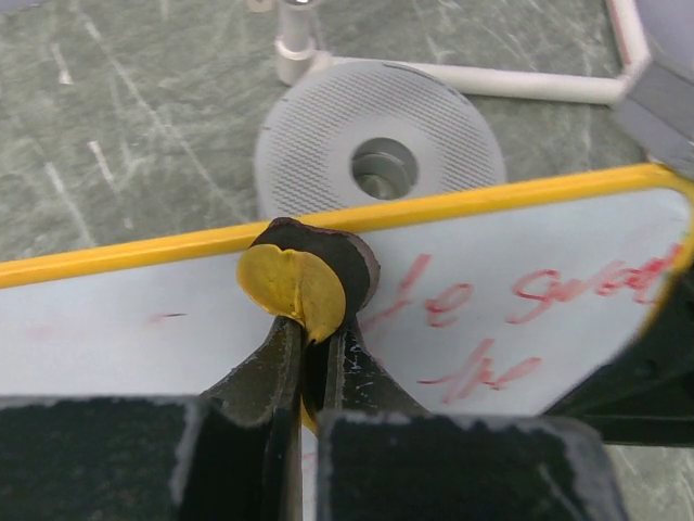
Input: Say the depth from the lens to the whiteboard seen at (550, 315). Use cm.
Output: The depth of the whiteboard seen at (550, 315) is 17.3 centimeters.
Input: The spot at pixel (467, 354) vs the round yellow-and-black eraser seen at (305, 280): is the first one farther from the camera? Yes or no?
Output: yes
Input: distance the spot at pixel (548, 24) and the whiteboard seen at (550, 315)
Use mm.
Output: The vector from the spot at pixel (548, 24) to the whiteboard seen at (550, 315) has a length of 477 millimeters.
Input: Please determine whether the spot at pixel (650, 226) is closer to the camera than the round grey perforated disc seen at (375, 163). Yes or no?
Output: yes
